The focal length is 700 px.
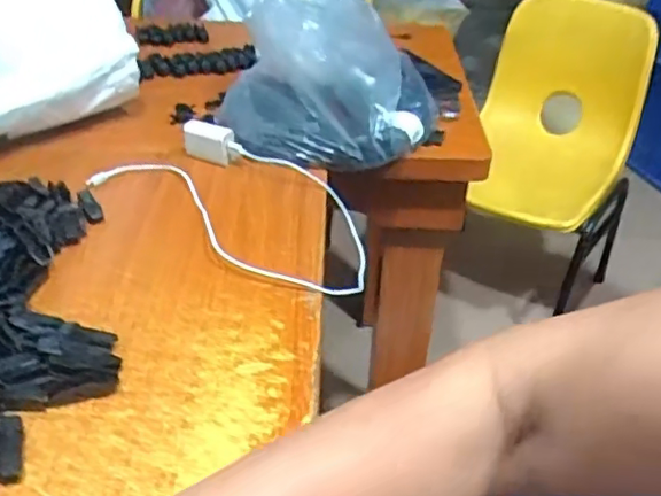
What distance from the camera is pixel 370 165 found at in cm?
79.9

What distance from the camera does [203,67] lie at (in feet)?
3.425

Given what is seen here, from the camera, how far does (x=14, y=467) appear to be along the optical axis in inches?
17.63

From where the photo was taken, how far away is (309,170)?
0.790 m

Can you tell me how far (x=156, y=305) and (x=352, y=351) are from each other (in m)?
0.949

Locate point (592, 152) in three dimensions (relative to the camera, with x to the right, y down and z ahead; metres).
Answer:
(0.589, -0.214, 1.601)

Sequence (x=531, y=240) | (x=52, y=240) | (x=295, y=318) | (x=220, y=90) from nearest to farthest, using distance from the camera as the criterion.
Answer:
(x=295, y=318) < (x=52, y=240) < (x=220, y=90) < (x=531, y=240)

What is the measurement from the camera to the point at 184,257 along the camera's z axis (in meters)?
0.663

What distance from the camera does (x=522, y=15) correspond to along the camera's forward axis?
1421 millimetres

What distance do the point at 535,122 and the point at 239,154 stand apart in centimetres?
95.5

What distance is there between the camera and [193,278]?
63.5 cm

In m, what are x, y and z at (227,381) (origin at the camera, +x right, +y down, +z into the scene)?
(-0.079, 0.103, 0.531)

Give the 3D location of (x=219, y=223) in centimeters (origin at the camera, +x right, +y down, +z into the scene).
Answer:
(-11.5, -2.5, 72.5)

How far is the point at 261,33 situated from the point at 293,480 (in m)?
0.642

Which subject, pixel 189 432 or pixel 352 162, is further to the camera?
pixel 352 162

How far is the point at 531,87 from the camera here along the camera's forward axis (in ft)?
4.940

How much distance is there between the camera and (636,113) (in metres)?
1.589

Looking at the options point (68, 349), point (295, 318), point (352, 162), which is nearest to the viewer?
point (68, 349)

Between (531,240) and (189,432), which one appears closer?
(189,432)

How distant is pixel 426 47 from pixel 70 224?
86.6 centimetres

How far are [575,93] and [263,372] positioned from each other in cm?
121.9

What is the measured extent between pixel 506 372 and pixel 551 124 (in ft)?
4.597

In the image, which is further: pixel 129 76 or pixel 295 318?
pixel 129 76
